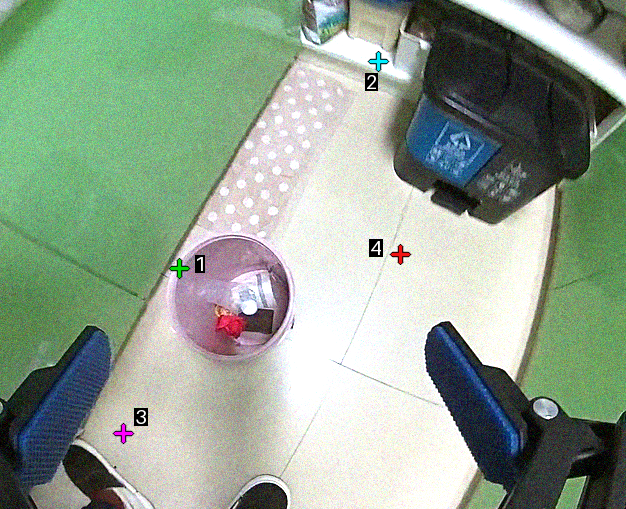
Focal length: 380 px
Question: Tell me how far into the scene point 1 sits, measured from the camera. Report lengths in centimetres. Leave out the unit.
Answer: 60.6

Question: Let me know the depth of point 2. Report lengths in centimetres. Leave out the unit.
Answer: 100.2

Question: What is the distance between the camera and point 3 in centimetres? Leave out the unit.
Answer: 75.8

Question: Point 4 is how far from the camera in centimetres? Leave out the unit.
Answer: 94.2

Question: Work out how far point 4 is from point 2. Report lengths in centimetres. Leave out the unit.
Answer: 56.2

